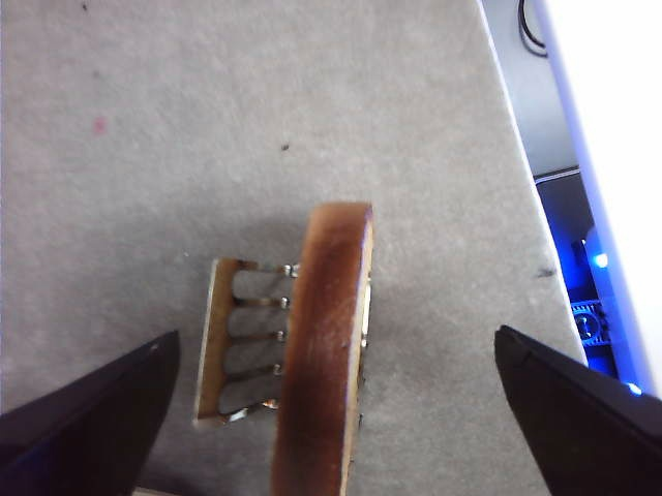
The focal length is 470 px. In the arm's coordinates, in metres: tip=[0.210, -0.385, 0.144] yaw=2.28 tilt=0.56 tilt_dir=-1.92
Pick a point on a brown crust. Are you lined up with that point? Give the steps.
Brown crust: at (331, 258)
Going straight down, the gripper lands at: (409, 326)
Offset right in the image ~ -0.001 m
Offset up in the image ~ 0.023 m
Image right, in the arm's axes = (cos(yaw), sin(yaw)) = (cos(2.28), sin(2.28)) = (-0.651, 0.759)
Image up, in the arm's axes = (-sin(yaw), cos(yaw)) = (-0.759, -0.651)
Move = offset right * image right + offset up * image up = -0.001 * (-0.651, 0.759) + 0.023 * (-0.759, -0.651) = (-0.017, -0.016) m
New position = tip + move = (0.210, -0.385) + (-0.017, -0.016) = (0.193, -0.401) m
Length of the move = sqrt((-0.017)**2 + (-0.016)**2) = 0.023 m
Lined up (within 0.02 m)? 0.023 >= 0.02, so no
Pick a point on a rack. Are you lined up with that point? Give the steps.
Rack: at (222, 341)
Going straight down, the gripper lands at: (409, 326)
Offset right in the image ~ -0.083 m
Offset up in the image ~ -0.006 m
Image right, in the arm's axes = (cos(yaw), sin(yaw)) = (cos(2.28), sin(2.28)) = (-0.651, 0.759)
Image up, in the arm's axes = (-sin(yaw), cos(yaw)) = (-0.759, -0.651)
Move = offset right * image right + offset up * image up = -0.083 * (-0.651, 0.759) + (-0.006) * (-0.759, -0.651) = (0.059, -0.059) m
New position = tip + move = (0.210, -0.385) + (0.059, -0.059) = (0.269, -0.444) m
Length of the move = sqrt(0.059**2 + (-0.059)**2) = 0.083 m
Lined up (within 0.02 m)? 0.083 >= 0.02, so no
